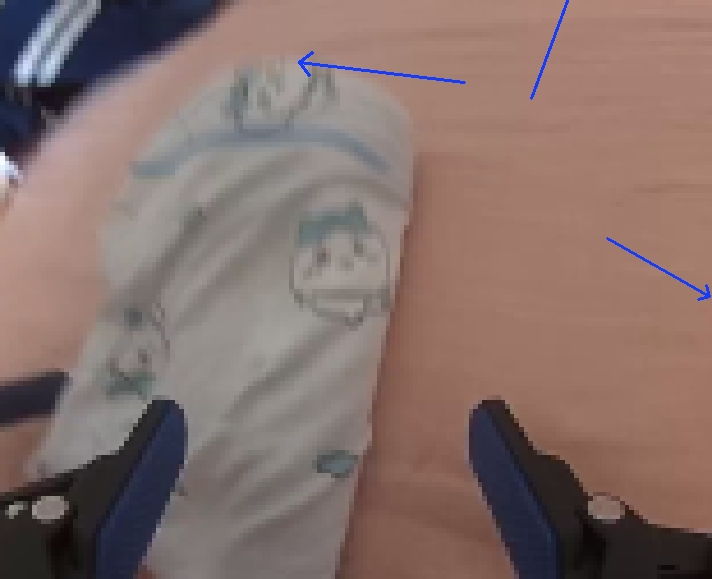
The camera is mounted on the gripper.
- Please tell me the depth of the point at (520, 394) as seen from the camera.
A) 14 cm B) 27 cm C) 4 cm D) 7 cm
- A
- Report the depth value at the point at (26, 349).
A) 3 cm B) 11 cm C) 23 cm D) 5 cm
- C
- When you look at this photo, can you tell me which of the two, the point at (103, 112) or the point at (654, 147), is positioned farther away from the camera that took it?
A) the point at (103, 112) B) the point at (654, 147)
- A
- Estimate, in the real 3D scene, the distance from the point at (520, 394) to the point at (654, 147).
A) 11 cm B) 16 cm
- A
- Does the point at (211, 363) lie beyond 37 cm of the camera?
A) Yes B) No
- B
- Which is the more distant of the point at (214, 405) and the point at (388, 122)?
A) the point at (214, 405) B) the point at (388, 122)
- B
